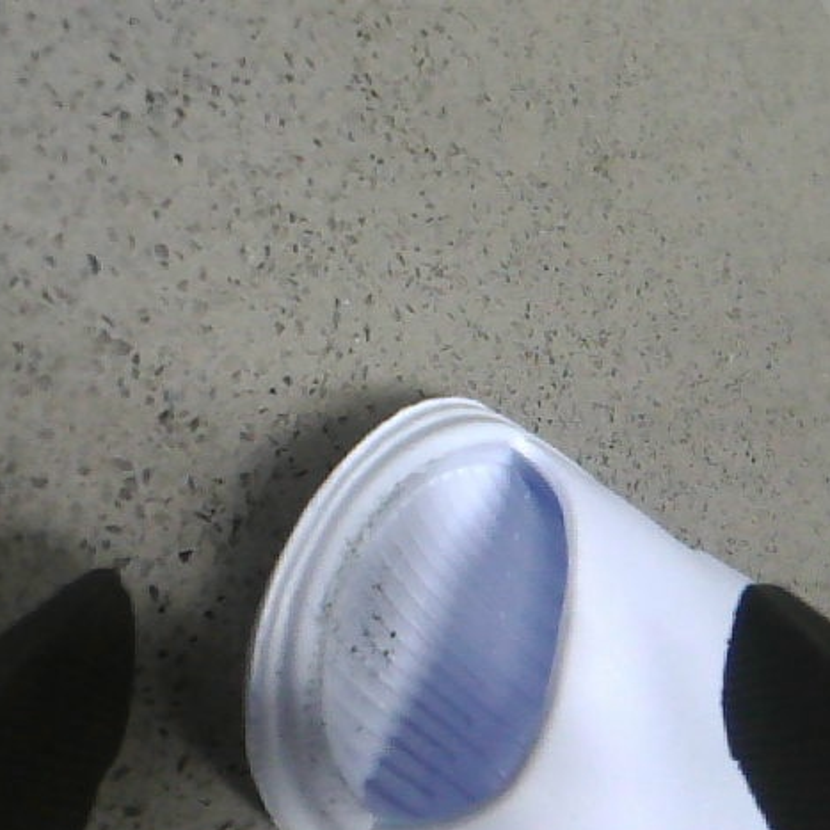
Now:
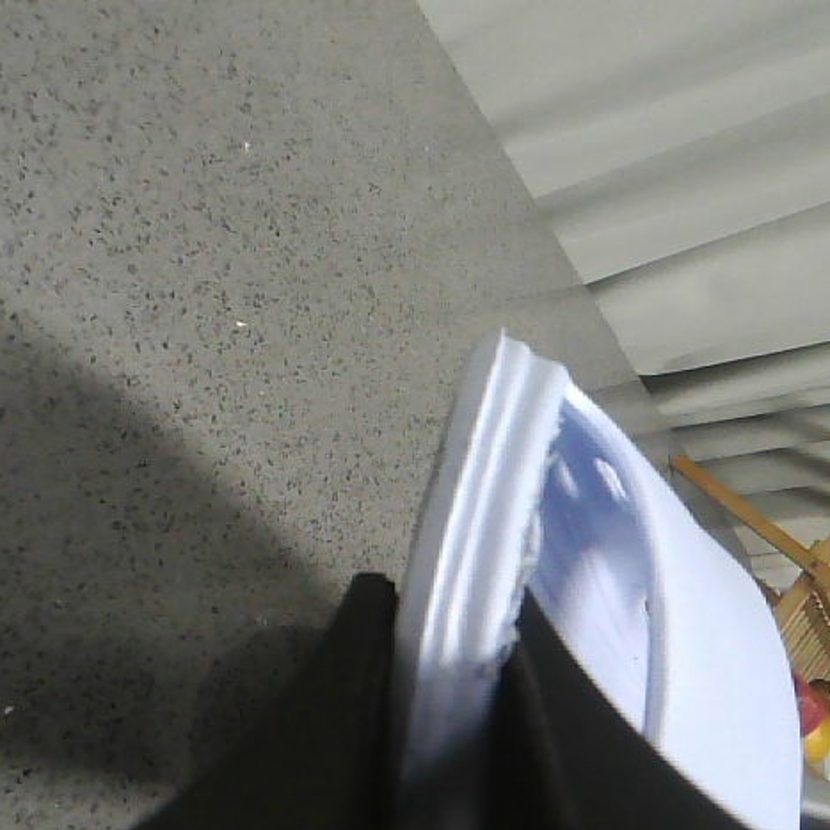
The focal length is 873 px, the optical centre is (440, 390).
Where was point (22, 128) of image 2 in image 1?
[540, 373]
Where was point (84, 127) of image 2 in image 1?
[592, 362]
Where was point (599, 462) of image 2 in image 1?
moved
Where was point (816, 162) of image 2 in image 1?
out of view
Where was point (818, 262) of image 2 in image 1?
out of view
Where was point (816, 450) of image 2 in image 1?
out of view
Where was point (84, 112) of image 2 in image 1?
[594, 346]
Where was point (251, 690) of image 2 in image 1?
out of view
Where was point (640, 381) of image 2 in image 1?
out of view
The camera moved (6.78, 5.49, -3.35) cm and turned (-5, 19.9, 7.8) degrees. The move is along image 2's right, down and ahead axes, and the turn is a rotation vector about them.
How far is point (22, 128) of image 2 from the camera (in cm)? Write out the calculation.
In image 1: (540, 373)
Lens distortion: small
Without the rotation = (540, 373) rotated by (5, -19.9, -7.8) degrees = (224, 302)
Parallax in x = 224 - 22 = 202 px
Pixels from centre = 224 - 440 = -216 px
Depth = (focal length × move right - pixels from centre × move ahead) / parallax = (873 × 6.78 - (-216) × (-3.35)) / 202 = (5918.94 - 723.6) / 202 = 5195.34 / 202 = 25.7 cm
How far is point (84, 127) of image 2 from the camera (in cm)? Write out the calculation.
In image 1: (592, 362)
Lens distortion: small
Without the rotation = (592, 362) rotated by (5, -19.9, -7.8) degrees = (276, 285)
Parallax in x = 276 - 84 = 192 px
Pixels from centre = 276 - 440 = -164 px
Depth = (focal length × move right - pixels from centre × move ahead) / parallax = (873 × 6.78 - (-164) × (-3.35)) / 192 = (5918.94 - 549.4) / 192 = 5369.54 / 192 = 28.0 cm
